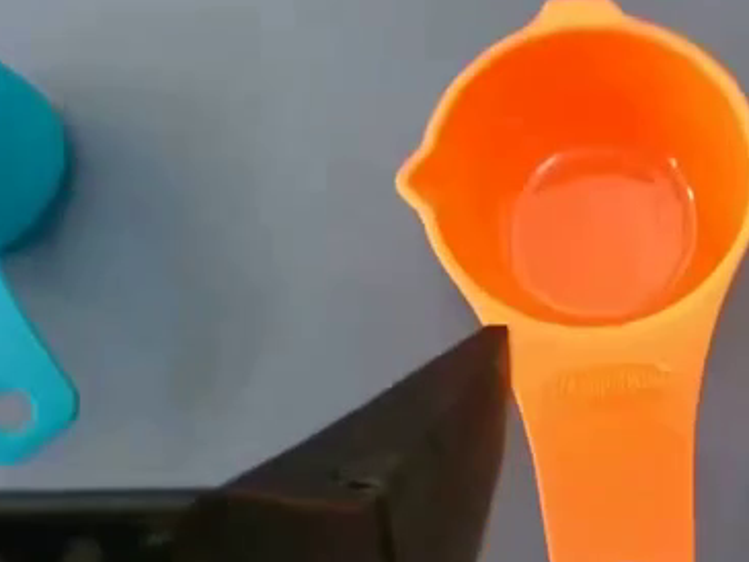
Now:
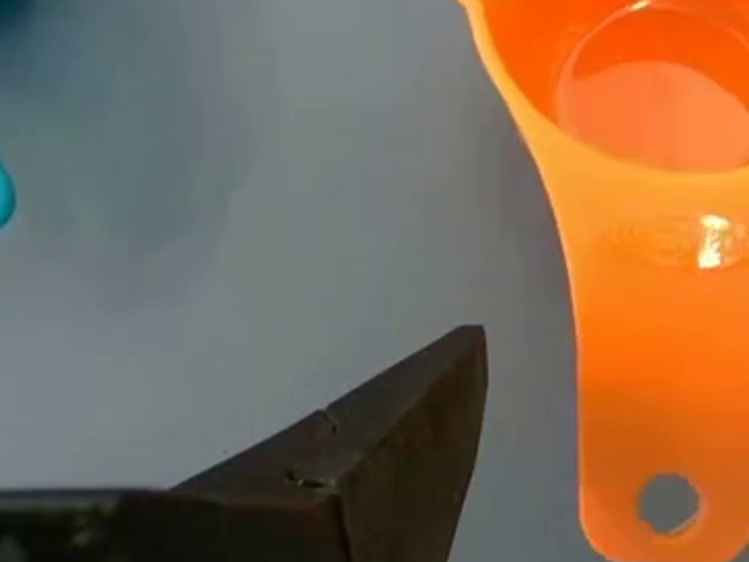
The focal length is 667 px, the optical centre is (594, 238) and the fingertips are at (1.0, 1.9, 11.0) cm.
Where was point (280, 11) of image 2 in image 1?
[271, 200]
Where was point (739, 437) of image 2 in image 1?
[673, 529]
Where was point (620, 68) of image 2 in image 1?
[558, 227]
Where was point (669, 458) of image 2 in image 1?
[621, 552]
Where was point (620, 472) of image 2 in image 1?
out of view
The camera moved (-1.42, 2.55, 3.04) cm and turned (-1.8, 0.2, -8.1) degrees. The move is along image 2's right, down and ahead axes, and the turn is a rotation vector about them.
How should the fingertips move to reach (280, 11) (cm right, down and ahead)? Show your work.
Match in image 1: (271, 200)
Lens distortion: small
Corrected for the turn = (271, 200) rotated by (1.8, -0.2, 8.1) degrees = (277, 133)
Disparity in y = 133 - 11 = 122 px
Pixels from centre = 133 - 238 = -105 px
Depth = (focal length * move down - pixels from centre * move ahead) / disparity = (667 * 2.55 - (-105) * 3.04) / 122 = (1700.85 - (-319.2)) / 122 = 2020.05 / 122 = 16.6 cm
Right of the camera = (x - centre x) * depth / focal length = (280 - 594) * 16.6 / 667 = -7.8 cm
Down from the camera = (y - centre y) * depth / focal length = (11 - 238) * 16.6 / 667 = -5.6 cm
From the fingertips = (right, down, depth) - fingertips = (-7.8, -5.6, 16.6) - (1.0, 1.9, 11.0) = (-8.8, -7.5, 5.6) cm
Would closing now pinch that exact spot? no
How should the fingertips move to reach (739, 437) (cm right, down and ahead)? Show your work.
Match in image 1: (673, 529)
Lens distortion: small
Corrected for the turn = (673, 529) rotated by (1.8, -0.2, 8.1) degrees = (630, 512)
Disparity in x = 630 - 739 = -109 px
Pixels from centre = 630 - 594 = 36 px
Depth = (focal length * move right - pixels from centre * move ahead) / disparity = (667 * (-1.42) - 36 * 3.04) / (-109) = (-947.14 - 109.44) / (-109) = -1056.58 / (-109) = 9.7 cm
Right of the camera = (x - centre x) * depth / focal length = (739 - 594) * 9.7 / 667 = 2.1 cm
Down from the camera = (y - centre y) * depth / focal length = (437 - 238) * 9.7 / 667 = 2.9 cm
From the fingertips = (right, down, depth) - fingertips = (2.1, 2.9, 9.7) - (1.0, 1.9, 11.0) = (1.1, 1.0, -1.3) cm
Would closing now pinch that exact spot? yes
